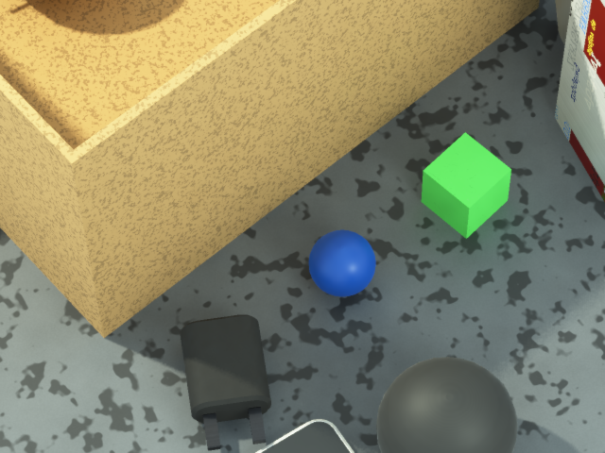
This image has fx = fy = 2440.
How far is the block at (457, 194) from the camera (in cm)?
129.5
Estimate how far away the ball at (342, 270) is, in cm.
122.0
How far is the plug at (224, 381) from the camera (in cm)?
117.5
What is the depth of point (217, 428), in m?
1.179
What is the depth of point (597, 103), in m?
1.205
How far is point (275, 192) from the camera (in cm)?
124.1
